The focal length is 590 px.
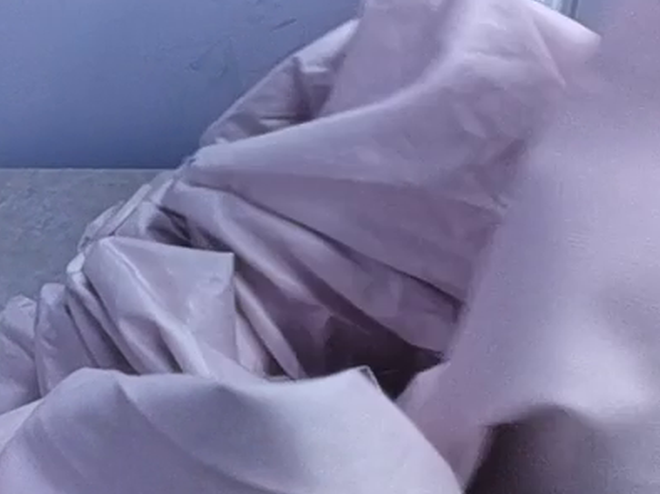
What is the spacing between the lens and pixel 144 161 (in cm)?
73.8

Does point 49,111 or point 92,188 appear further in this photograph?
point 49,111

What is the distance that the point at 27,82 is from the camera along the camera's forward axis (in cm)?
68.4

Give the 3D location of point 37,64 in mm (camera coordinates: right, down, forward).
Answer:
(-375, -233, 672)

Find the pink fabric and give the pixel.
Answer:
(267, 292)

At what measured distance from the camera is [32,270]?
0.47m

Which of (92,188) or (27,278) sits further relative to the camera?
(92,188)

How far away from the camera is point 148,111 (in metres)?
0.70

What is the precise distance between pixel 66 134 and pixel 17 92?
0.09m

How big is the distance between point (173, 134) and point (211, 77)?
0.09 metres

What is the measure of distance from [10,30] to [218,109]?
298mm

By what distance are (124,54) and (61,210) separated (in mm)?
225

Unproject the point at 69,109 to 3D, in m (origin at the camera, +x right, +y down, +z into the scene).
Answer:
(-0.338, -0.177, 0.704)

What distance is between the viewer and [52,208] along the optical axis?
0.57 m

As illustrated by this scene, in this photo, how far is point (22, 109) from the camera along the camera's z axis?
0.70 meters

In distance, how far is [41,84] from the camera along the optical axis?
685 mm

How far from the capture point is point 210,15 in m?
0.64
